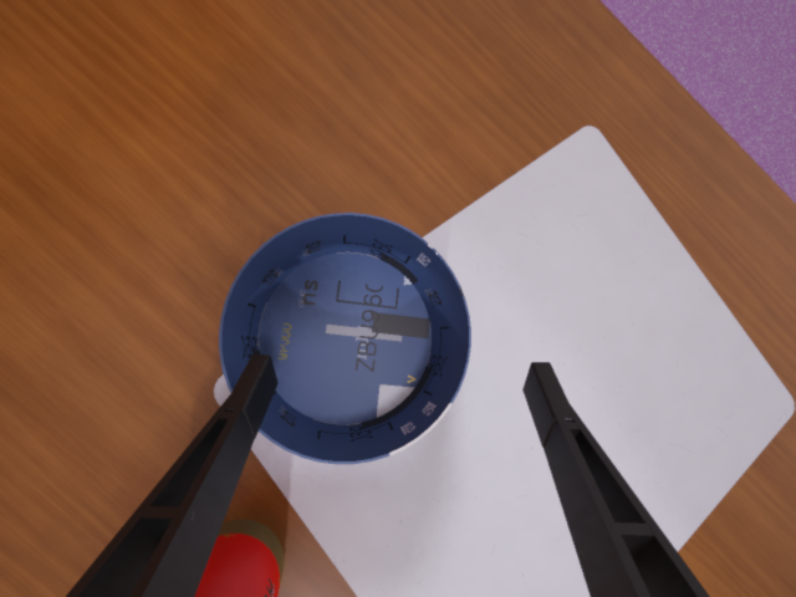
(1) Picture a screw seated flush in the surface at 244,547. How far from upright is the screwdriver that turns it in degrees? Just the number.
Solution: 90
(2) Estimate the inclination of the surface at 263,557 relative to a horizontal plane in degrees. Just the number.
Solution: 90
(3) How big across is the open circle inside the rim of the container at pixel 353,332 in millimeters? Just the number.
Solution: 109
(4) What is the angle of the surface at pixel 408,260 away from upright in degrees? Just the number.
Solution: 4
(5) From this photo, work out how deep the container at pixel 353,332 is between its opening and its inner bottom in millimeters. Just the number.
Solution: 55
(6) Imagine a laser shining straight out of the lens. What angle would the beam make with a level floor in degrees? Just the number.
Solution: 77
